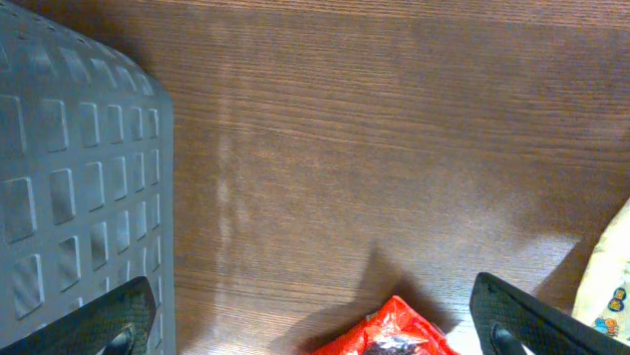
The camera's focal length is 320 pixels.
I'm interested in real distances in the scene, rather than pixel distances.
1. How far off is pixel [317, 240] from pixel [124, 165]? Roughly is fine. Reply in plain English.
The direct distance between pixel [124, 165] and pixel [317, 240] works out to 169 mm.
2. How far is pixel [265, 19] from pixel [376, 207]? Roughly is fine. Reply in plain English.
A string stretched from pixel [265, 19] to pixel [376, 207] would measure 186 mm.
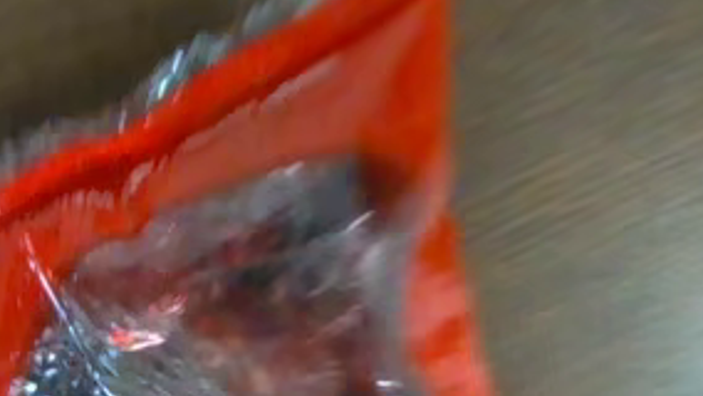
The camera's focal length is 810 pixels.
3. How far off is pixel [320, 280] from pixel [528, 370]? Roughly is fine. Reply in plain English.
The direct distance between pixel [528, 370] and pixel [320, 280] works out to 44 mm.
4. How far is pixel [18, 25] from pixel [625, 149]? Roughly is fine. Reply in plain English.
A string stretched from pixel [18, 25] to pixel [625, 149] would measure 115 mm.
